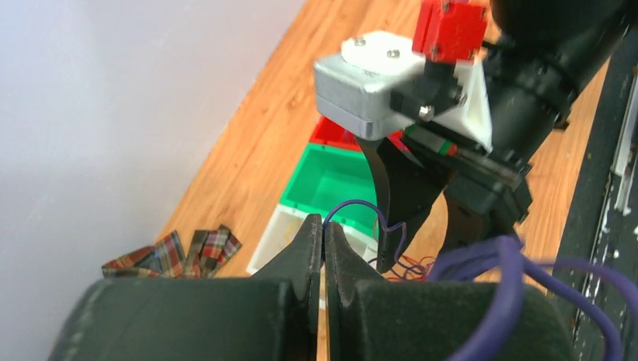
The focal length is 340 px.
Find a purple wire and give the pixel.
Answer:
(354,202)

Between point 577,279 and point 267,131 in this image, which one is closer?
point 577,279

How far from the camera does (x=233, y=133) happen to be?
79.9cm

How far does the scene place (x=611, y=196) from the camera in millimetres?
448

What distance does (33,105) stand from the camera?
0.51 metres

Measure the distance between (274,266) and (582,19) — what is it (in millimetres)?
173

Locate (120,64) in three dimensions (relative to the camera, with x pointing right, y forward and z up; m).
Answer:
(-0.349, 0.591, 0.204)

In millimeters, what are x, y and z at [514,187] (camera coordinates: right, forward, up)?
(91, 154, -3)

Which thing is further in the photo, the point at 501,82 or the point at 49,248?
the point at 49,248

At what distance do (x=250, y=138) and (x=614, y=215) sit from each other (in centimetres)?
66.0

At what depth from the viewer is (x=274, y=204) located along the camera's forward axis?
660mm

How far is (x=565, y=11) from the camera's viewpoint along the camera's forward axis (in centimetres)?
14.4

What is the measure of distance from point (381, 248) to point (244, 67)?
0.70 m

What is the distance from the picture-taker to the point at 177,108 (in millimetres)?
704

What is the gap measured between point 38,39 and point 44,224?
292 mm

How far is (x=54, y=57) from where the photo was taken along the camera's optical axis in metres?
0.51

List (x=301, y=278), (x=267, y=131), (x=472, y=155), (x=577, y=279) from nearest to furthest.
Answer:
(x=301, y=278), (x=472, y=155), (x=577, y=279), (x=267, y=131)

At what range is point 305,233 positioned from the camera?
122 mm
